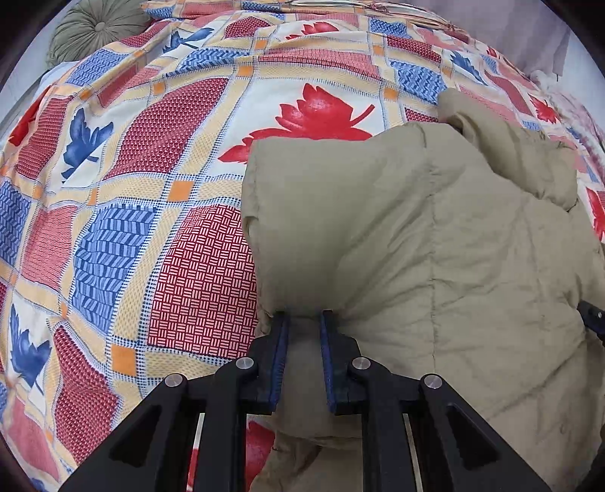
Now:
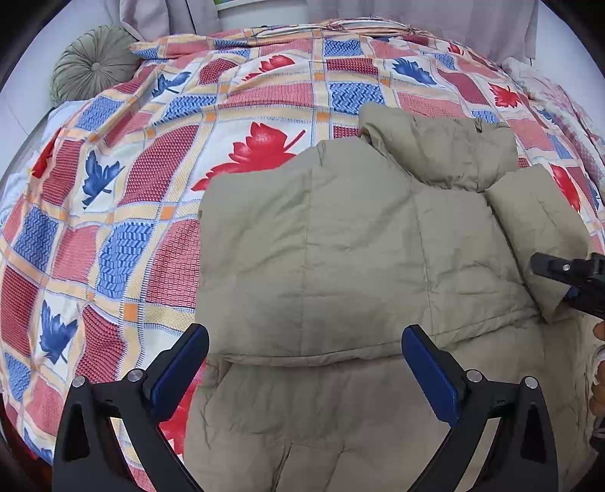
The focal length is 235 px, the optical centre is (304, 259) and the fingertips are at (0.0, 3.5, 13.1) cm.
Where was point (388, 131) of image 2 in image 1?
[484, 127]
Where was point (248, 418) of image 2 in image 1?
out of view
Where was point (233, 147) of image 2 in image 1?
[280, 110]
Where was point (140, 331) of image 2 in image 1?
[141, 387]
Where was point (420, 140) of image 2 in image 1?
[519, 146]
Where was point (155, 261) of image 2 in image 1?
[162, 276]
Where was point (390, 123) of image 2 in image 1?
[484, 118]
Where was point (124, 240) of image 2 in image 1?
[109, 232]
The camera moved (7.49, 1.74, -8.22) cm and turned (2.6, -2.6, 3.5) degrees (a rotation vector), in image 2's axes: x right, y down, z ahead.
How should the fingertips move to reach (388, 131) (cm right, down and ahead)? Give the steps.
In image 1: (484, 127)
Lens distortion: too large to triangulate
Depth by eye ≈ 22.5 cm
Right of the camera ≈ 9.5 cm
Down from the camera ≈ -14.4 cm
From the fingertips = (right, down, depth) - fingertips = (9.5, -14.4, 22.5) - (0.0, 3.5, 13.1) = (9.5, -17.9, 9.4) cm
Is that point where the fingertips would close? no
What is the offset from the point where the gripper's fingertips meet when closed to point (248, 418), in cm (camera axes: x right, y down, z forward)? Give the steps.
In image 1: out of view, so can't triangulate
Depth by eye ≈ 13.8 cm
Right of the camera ≈ -4.1 cm
Down from the camera ≈ 11.6 cm
From the fingertips = (right, down, depth) - fingertips = (-4.1, 11.6, 13.8) - (0.0, 3.5, 13.1) = (-4.1, 8.1, 0.7) cm
Is that point where the fingertips would close? no
